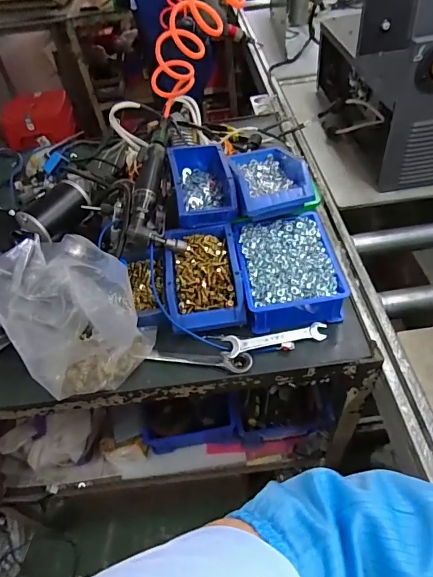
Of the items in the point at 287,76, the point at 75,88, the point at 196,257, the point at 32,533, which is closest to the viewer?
the point at 196,257

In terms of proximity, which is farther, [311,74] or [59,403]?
[311,74]

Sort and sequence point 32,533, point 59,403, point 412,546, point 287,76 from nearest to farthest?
point 412,546
point 59,403
point 32,533
point 287,76

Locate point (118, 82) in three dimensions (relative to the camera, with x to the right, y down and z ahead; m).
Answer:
(-0.541, -1.134, 2.213)

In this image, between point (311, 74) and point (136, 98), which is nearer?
point (311, 74)

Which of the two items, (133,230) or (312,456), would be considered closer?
(133,230)

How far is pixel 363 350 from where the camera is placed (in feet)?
1.920

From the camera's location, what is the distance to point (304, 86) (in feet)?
3.976

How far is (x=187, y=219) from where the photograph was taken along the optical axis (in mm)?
668

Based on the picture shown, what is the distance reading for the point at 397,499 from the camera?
268 mm

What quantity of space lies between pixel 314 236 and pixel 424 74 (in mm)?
310

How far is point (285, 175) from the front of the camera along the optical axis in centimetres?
72.8

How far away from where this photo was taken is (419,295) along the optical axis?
26.42 inches

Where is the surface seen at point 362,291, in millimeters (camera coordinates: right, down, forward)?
(244, 5, 673)

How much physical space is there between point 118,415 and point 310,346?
53.6 centimetres

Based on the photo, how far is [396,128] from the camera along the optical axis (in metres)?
0.739

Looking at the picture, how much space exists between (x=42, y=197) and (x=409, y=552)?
698mm

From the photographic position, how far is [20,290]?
20.78 inches

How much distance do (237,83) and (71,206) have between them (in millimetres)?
1843

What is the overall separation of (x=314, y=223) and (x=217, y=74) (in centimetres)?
170.7

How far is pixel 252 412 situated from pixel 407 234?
0.494 metres

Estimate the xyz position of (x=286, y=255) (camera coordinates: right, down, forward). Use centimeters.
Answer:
(11.0, -5.1, 63.3)

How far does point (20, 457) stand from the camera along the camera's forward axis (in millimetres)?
897
